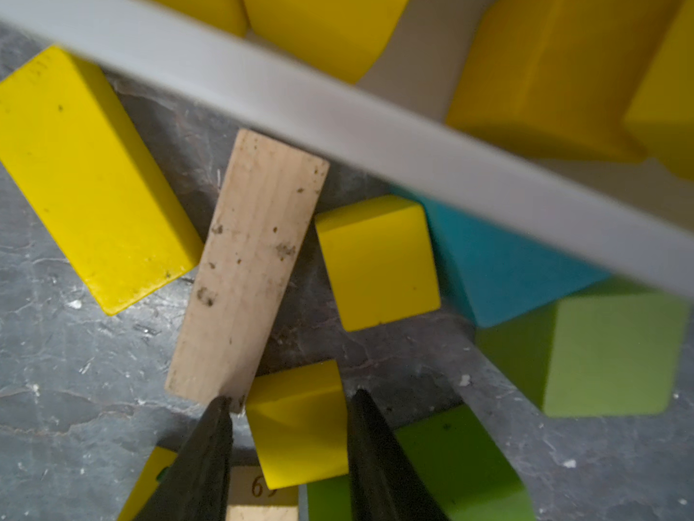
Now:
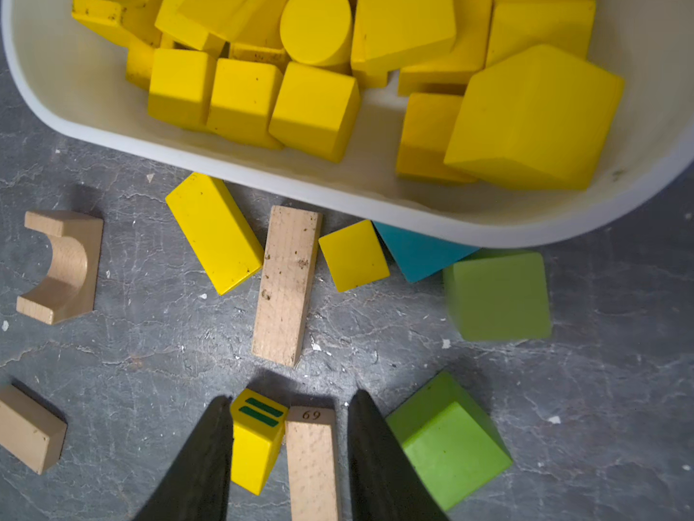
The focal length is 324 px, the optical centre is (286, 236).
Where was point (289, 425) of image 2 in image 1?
[231, 511]
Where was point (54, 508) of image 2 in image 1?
out of view
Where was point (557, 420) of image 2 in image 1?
[573, 464]
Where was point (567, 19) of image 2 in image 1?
out of view
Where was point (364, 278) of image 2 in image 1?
[395, 309]
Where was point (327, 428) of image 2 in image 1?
[293, 511]
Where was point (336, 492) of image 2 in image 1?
out of view
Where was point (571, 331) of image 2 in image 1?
hidden
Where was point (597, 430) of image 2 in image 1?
[611, 471]
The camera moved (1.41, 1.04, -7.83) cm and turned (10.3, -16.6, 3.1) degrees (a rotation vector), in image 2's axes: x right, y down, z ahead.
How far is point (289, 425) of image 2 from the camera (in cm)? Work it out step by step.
Match in image 1: (231, 511)
Lens distortion: small, but non-square pixels can throw off triangulation
Estimated depth: about 16.8 cm
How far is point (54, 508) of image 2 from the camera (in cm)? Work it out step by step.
Match in image 1: out of view, so can't triangulate
Estimated depth: about 23.9 cm
